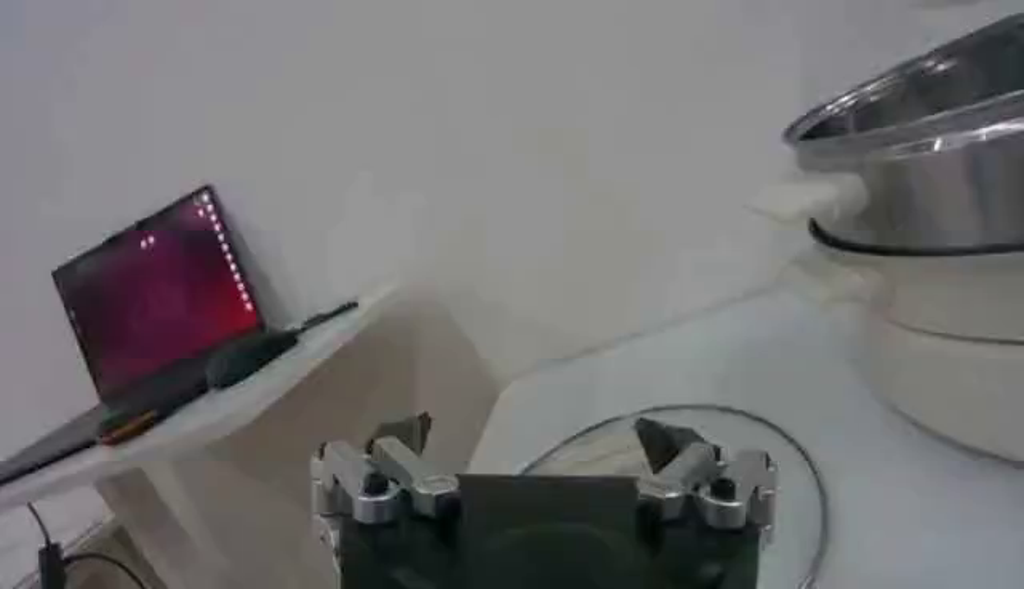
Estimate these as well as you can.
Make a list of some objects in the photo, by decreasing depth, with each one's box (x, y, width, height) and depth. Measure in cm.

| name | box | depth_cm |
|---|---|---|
| black laptop | [0, 186, 264, 299] | 89.2 |
| black computer mouse | [206, 330, 92, 59] | 59.0 |
| white electric steamer pot | [754, 16, 270, 445] | 27.5 |

